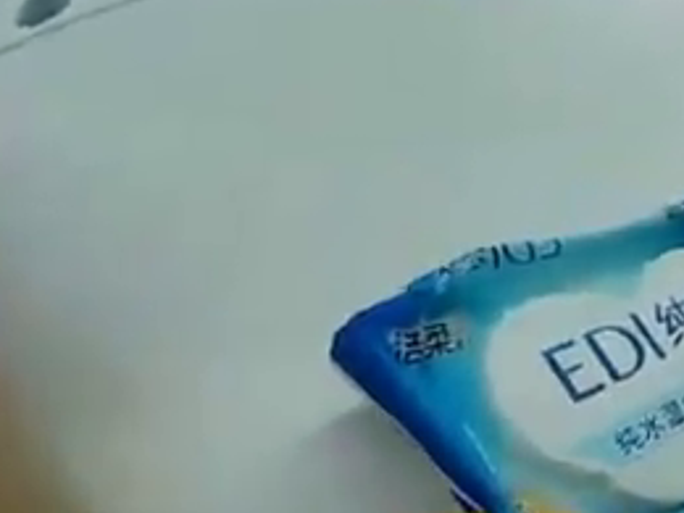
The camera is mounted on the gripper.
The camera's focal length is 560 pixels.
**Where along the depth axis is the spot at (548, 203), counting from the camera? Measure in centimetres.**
22.6 cm from the camera.

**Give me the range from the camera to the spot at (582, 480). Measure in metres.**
About 0.113 m.

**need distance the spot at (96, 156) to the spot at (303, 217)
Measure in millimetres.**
Around 101 mm, point to point.

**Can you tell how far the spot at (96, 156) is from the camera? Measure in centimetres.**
Close to 22.7 cm.

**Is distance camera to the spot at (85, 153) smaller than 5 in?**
No

